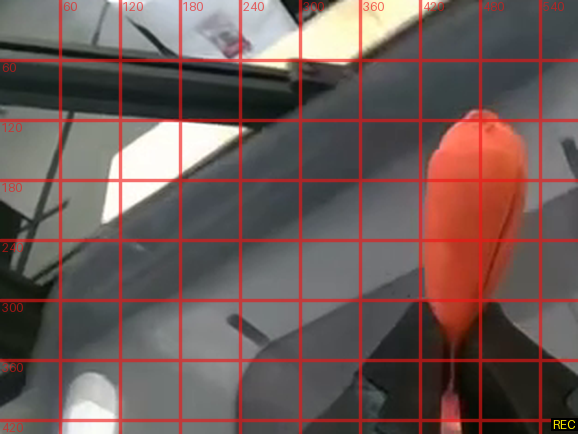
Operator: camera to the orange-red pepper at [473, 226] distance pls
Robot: roughly 0.086 meters
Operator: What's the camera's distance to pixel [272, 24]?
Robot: roughly 1.910 meters
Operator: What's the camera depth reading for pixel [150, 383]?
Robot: roughly 0.221 meters
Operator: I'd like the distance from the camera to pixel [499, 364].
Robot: roughly 0.076 meters
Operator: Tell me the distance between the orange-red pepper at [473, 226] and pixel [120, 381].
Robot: roughly 0.157 meters
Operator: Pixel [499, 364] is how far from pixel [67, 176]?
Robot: roughly 2.824 meters
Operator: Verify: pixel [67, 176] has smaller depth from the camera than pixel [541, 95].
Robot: no
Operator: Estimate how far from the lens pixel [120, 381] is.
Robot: roughly 0.210 meters
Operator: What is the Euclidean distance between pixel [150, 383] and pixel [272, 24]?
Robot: roughly 1.813 meters
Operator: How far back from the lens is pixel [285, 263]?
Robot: roughly 0.273 meters
